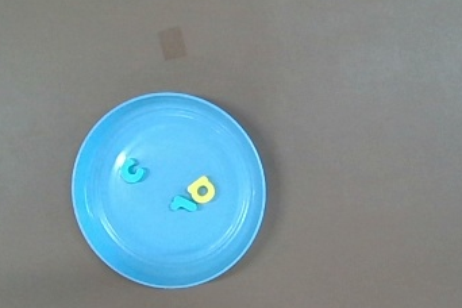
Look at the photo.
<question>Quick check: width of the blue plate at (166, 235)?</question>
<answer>19.6 centimetres, roughly.</answer>
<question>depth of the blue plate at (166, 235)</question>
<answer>It's roughly 55.3 centimetres from the lens.</answer>
